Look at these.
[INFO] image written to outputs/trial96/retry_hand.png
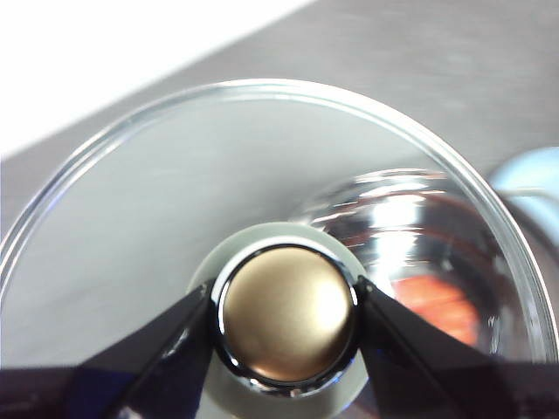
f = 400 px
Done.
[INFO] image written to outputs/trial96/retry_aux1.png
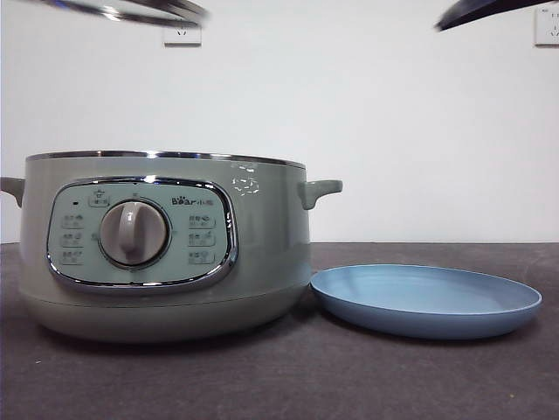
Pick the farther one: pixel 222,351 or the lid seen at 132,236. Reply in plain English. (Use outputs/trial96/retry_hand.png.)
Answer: That would be the lid seen at 132,236.
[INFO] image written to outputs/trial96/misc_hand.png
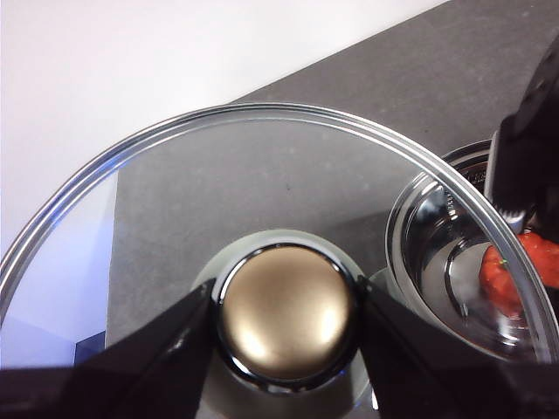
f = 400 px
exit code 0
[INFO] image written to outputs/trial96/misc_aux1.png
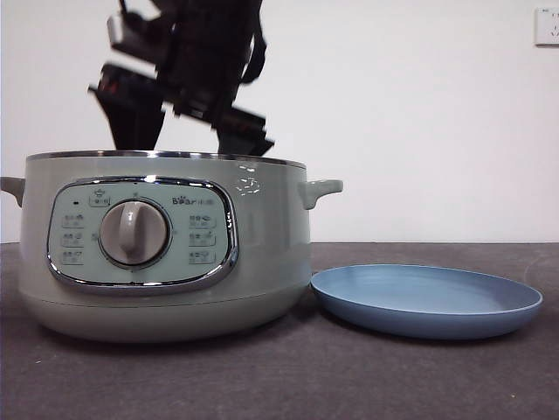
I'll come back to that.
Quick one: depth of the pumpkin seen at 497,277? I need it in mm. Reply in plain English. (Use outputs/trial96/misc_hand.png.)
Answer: I'd say 391 mm.
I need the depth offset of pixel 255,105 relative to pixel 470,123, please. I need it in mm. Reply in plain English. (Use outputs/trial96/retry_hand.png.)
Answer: 105 mm behind.
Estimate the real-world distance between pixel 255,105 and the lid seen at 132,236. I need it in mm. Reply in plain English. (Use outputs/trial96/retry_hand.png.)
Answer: Looks like 280 mm.
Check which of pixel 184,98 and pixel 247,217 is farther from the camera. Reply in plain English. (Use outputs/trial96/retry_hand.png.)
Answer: Pixel 247,217 is farther.
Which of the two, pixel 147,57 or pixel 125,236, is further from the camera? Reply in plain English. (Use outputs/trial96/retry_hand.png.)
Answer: Farther: pixel 147,57
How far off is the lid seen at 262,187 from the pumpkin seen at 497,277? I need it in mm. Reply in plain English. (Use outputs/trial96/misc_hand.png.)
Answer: Somewhere around 401 mm.
